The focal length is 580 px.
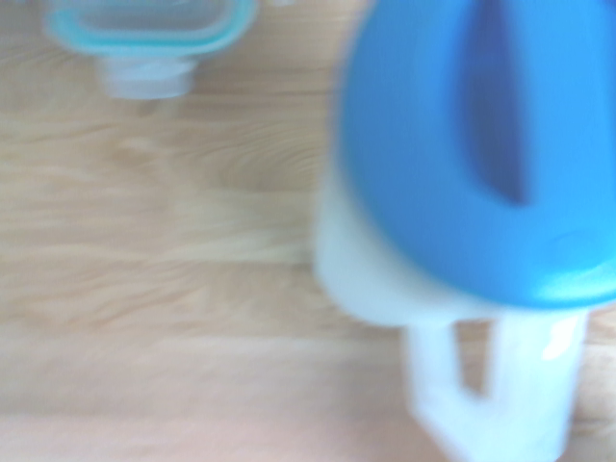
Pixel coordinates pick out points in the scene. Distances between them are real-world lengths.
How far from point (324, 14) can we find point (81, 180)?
21.6 centimetres

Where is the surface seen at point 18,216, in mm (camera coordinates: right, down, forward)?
(-197, -11, 402)

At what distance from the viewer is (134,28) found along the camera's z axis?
1.191 feet

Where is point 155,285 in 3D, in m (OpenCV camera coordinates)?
(-0.104, 0.036, 0.399)

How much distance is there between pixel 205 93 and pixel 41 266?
16.5cm

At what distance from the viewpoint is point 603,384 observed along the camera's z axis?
40.6 cm

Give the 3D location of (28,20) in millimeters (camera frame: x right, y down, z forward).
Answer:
(-202, -153, 425)

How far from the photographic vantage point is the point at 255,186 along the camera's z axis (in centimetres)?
41.5

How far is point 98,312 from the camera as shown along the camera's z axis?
1.292ft

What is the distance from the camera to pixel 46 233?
401 millimetres

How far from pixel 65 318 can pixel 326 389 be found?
18.1 cm

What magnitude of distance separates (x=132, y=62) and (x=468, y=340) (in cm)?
28.8

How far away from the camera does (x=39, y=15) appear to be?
0.426m

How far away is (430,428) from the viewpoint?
393 millimetres

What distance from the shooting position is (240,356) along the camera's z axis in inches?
15.49

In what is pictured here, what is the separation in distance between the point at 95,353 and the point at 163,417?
61 millimetres

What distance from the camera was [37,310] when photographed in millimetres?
392

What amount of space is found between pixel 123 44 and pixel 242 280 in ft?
0.551
